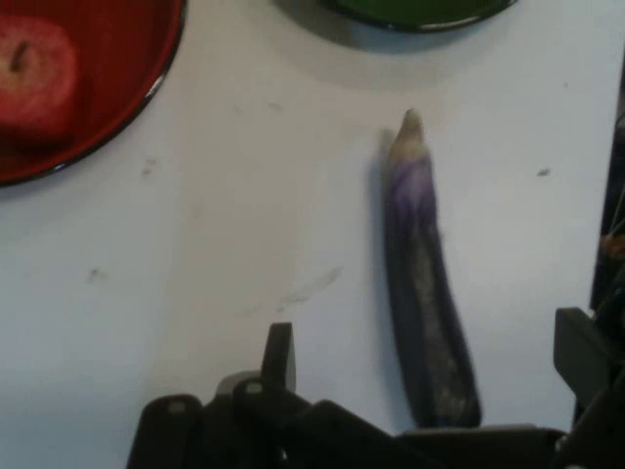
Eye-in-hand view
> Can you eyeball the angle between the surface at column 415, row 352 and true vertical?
32°.
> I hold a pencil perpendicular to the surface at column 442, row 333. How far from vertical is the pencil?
13°.
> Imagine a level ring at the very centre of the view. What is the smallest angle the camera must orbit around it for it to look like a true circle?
9°.
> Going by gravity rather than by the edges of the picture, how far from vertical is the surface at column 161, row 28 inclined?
36°.
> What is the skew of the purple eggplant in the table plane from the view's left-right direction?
80°.
